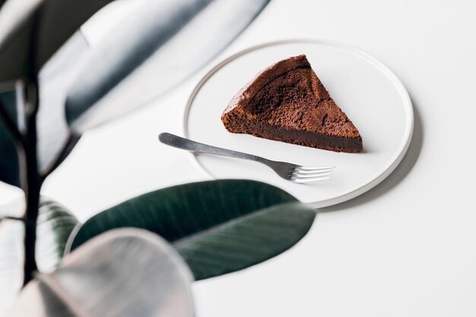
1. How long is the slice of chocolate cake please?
around 5.4 inches
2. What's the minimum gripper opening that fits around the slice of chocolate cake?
around 3.7 inches
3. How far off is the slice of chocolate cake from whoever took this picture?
around 35.6 inches
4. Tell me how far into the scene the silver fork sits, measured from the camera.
around 32.6 inches
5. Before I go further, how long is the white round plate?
around 9.6 inches
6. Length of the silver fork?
around 6.8 inches
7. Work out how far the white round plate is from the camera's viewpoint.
around 35.1 inches
